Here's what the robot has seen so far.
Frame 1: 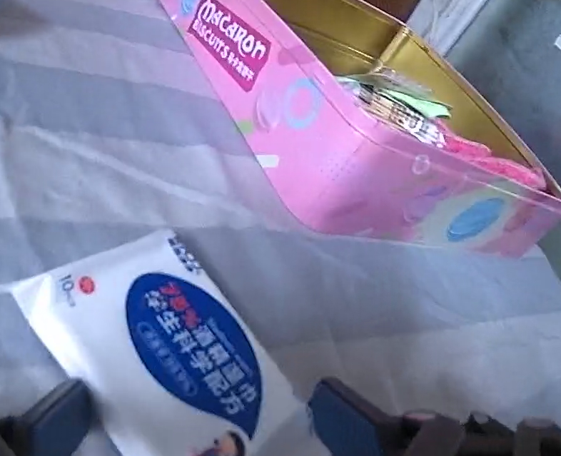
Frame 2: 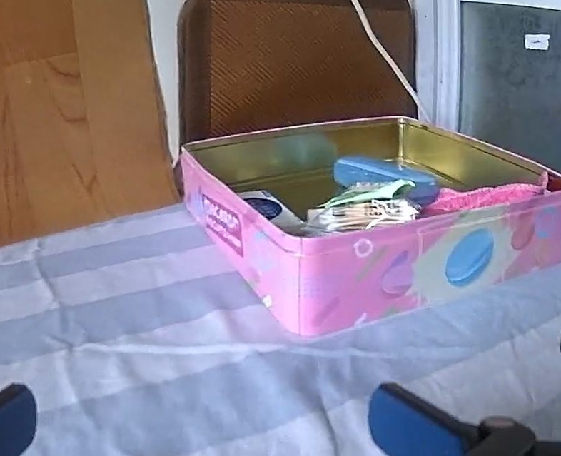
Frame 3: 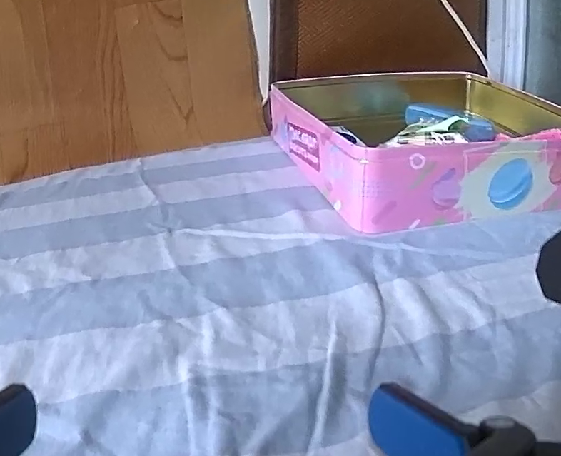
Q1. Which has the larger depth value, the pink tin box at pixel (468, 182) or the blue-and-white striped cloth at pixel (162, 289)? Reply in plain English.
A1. the pink tin box

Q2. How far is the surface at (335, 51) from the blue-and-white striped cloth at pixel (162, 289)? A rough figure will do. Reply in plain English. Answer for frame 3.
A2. About 0.49 meters, straight-line.

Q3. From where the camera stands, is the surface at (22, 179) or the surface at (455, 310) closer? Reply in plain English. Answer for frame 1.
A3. The surface at (22, 179) is in front.

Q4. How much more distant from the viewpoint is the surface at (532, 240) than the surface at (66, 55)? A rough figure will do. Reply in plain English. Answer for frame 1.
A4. Around 0.16 meters, I think.

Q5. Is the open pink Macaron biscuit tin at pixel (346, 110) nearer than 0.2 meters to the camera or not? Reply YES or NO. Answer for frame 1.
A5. NO.

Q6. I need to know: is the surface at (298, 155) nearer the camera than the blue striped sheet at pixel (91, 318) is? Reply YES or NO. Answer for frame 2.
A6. NO.

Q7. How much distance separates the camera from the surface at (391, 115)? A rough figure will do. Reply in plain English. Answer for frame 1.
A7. Roughly 0.37 meters from the viewpoint.

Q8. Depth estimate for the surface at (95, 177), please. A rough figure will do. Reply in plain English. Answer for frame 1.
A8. 0.22 meters from the camera.

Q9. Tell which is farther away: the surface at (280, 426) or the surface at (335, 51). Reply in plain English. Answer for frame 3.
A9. The farther one is the surface at (335, 51).

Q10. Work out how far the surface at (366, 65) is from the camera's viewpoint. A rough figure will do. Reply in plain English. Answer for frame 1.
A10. Around 0.62 meters.

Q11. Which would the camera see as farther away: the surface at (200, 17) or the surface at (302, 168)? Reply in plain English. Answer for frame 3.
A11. That's the surface at (200, 17).

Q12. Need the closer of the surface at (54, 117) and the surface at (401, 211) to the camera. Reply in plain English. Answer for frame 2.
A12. the surface at (401, 211)

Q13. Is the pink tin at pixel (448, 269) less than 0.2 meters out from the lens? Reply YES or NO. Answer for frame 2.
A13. NO.

